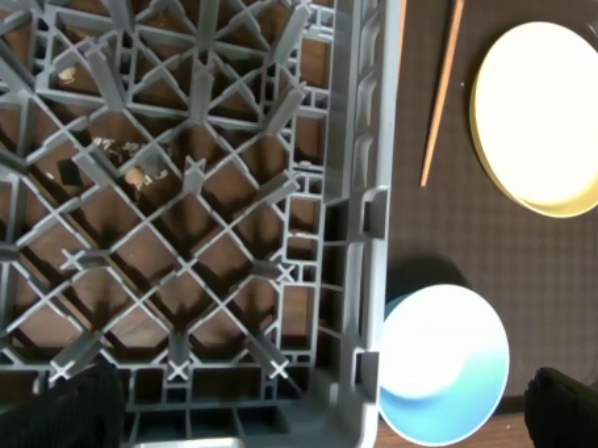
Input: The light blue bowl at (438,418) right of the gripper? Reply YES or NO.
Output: YES
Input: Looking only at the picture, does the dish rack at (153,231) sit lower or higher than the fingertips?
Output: higher
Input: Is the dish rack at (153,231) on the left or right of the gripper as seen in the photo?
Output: left
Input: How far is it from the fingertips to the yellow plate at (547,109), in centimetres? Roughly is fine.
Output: 42 cm
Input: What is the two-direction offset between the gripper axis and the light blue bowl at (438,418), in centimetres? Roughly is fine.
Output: right: 9 cm, down: 20 cm
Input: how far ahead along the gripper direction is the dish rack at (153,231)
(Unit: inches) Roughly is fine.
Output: 8 in
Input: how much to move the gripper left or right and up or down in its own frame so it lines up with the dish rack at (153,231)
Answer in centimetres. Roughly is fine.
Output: left: 12 cm, down: 5 cm
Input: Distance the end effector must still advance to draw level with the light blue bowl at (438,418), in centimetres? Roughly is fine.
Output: 17 cm
